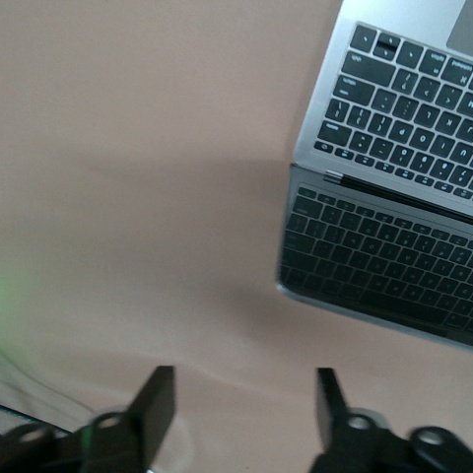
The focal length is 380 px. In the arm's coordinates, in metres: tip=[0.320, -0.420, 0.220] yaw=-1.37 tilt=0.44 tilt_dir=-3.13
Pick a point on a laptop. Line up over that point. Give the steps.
Laptop: at (434, 216)
Going straight down, the gripper lands at: (277, 190)
Offset right in the image ≈ 0.145 m
Offset up in the image ≈ -0.021 m
Image right, in the arm's axes = (cos(yaw), sin(yaw)) = (cos(-1.37), sin(-1.37)) = (0.199, -0.980)
Image up, in the arm's axes = (-sin(yaw), cos(yaw)) = (0.980, 0.199)
Move = offset right * image right + offset up * image up = 0.145 * (0.199, -0.980) + (-0.021) * (0.980, 0.199) = (0.008, -0.146) m
Target = tip + move = (0.320, -0.420) + (0.008, -0.146) = (0.328, -0.566) m
Distance to move = sqrt(0.008^2 + (-0.146)^2) = 0.146 m
Lined up to begin with (within 0.02 m)? 0.146 >= 0.02, so no
